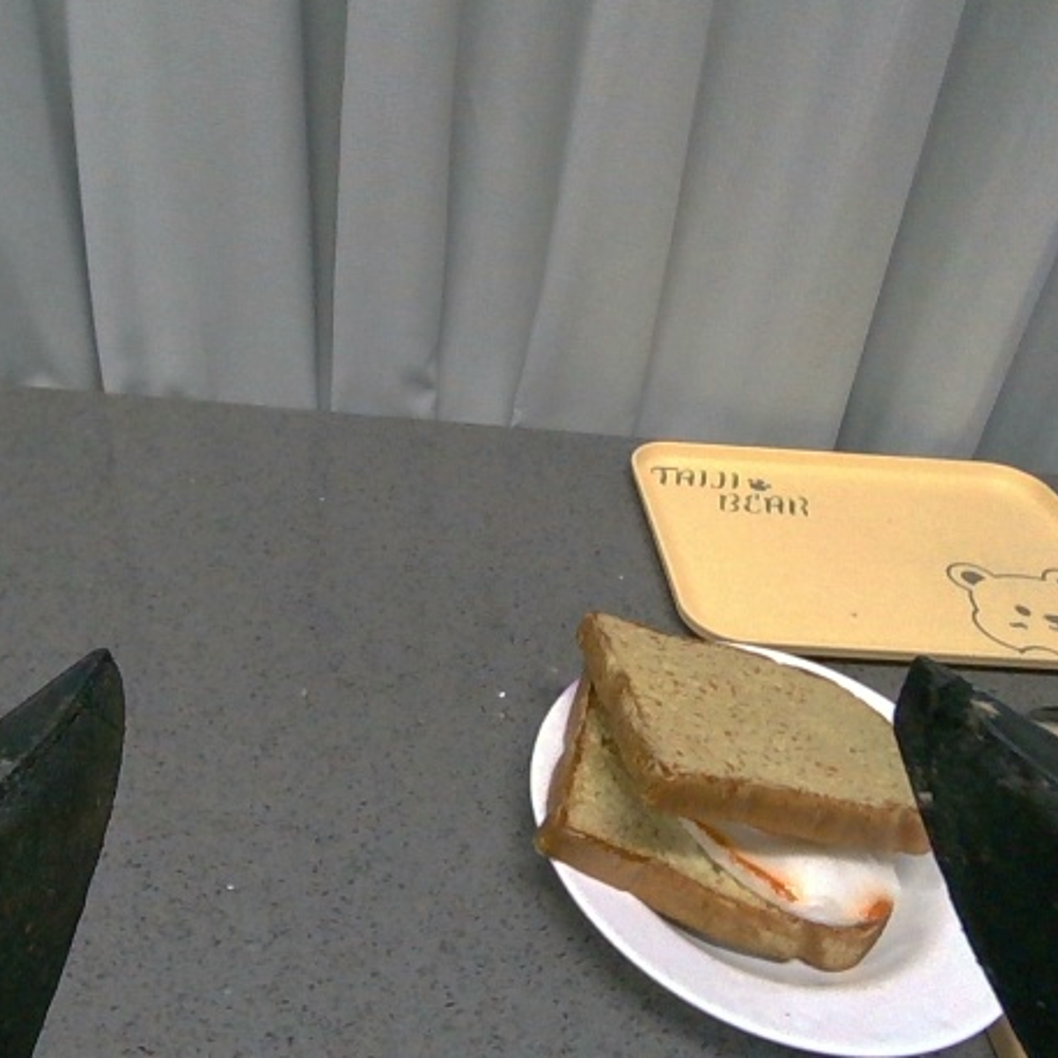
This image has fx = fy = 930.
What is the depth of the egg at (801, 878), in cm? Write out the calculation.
Real size ~ 7.1 cm
Opposite edges: (713, 860), (897, 898)
Apparent size = sqrt((897 - 713)**2 + (898 - 860)**2) = 188 px
Depth = focal length * real size / apparent size = 930 * 7.1 / 188 = 35.1 cm
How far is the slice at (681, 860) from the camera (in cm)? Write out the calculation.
Real size ~ 12.2 cm
Opposite edges: (559, 764), (815, 966)
Apparent size = sqrt((815 - 559)**2 + (966 - 764)**2) = 326 px
Depth = focal length * real size / apparent size = 930 * 12.2 / 326 = 34.8 cm
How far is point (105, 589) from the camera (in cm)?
53.7
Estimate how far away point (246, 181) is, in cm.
64.0
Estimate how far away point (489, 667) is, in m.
0.497
